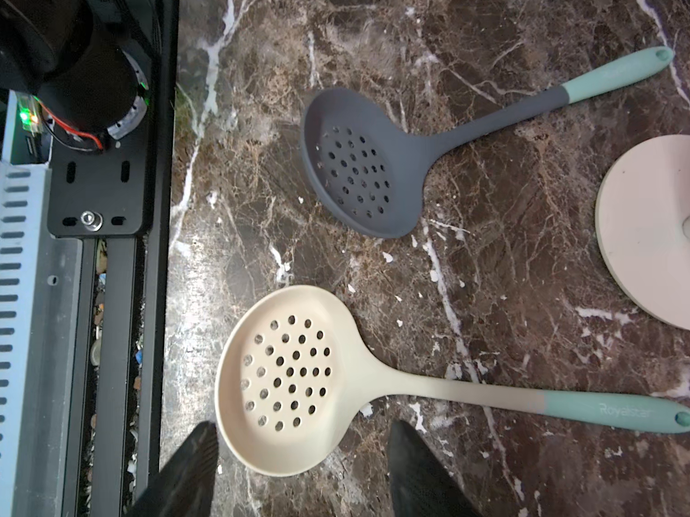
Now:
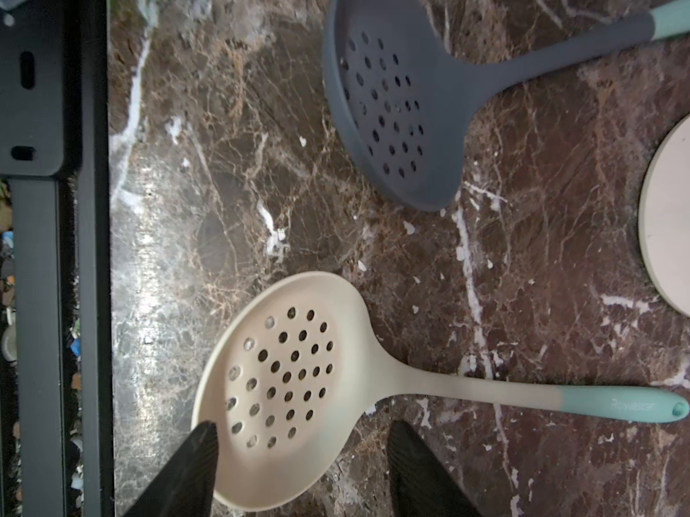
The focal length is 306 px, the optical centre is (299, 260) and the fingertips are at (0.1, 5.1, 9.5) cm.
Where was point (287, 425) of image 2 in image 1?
[292, 414]
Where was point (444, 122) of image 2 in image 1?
[405, 178]
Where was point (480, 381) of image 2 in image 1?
[467, 384]
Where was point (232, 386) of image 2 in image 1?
[246, 370]
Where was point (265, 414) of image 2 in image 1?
[273, 399]
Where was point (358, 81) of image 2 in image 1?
[330, 156]
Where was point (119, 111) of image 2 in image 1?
[177, 191]
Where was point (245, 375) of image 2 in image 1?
[256, 363]
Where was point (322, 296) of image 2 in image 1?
[316, 307]
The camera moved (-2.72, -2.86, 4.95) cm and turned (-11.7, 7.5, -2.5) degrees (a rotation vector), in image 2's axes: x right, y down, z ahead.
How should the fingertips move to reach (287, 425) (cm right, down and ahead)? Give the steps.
In image 1: (292, 414)
Lens distortion: small
With the camera's turn undone = (292, 414) rotated by (11.7, -7.5, 2.5) degrees = (249, 342)
Shift in y = 342 - 425 = -83 px
Pixels from centre = 342 - 260 = 82 px
Depth = (focal length * move down - pixels from centre * move ahead) / shift = (306 * (-2.86) - 82 * 4.95) / (-83) = (-875.16 - 405.9) / (-83) = -1281.06 / (-83) = 15.4 cm
Right of the camera ~ -0.6 cm
Down from the camera ~ 7.7 cm
Offset = (right, down, depth) - fingertips = (-0.6, 7.7, 15.4) - (0.1, 5.1, 9.5) = (-0.7, 2.6, 5.9) cm
Is that point where the fingertips would close? no
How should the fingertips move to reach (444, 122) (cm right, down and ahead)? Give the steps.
In image 1: (405, 178)
Lens distortion: small
With the camera's turn undone = (405, 178) rotated by (11.7, -7.5, 2.5) degrees = (373, 115)
Shift in x = 373 - 444 = -71 px
Pixels from centre = 373 - 299 = 74 px
Depth = (focal length * move right - pixels from centre * move ahead) / shift = (306 * (-2.72) - 74 * 4.95) / (-71) = (-832.32 - 366.3) / (-71) = -1198.62 / (-71) = 16.9 cm
Right of the camera ~ 8.0 cm
Down from the camera ~ -7.1 cm
Offset = (right, down, depth) - fingertips = (8.0, -7.1, 16.9) - (0.1, 5.1, 9.5) = (7.9, -12.2, 7.4) cm
Is that point where the fingertips would close? no
